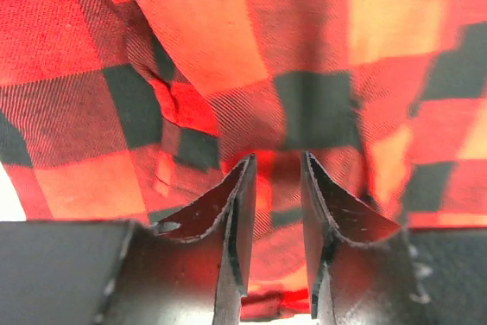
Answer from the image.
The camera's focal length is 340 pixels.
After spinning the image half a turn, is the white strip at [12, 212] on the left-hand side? No.
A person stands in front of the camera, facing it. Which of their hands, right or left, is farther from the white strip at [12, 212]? Left.
